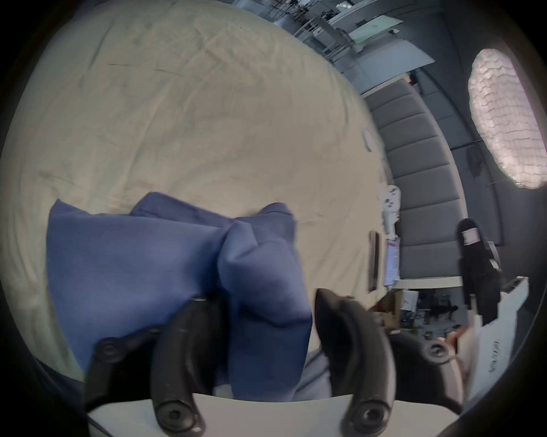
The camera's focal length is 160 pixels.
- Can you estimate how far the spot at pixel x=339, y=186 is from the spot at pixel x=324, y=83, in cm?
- around 39.3cm
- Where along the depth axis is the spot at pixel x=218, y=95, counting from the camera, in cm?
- around 16.0cm
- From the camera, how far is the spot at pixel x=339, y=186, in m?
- around 0.296m
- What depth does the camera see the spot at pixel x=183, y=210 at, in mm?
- around 127mm
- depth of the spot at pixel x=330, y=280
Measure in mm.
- around 243mm
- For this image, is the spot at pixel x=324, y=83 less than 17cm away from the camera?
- no
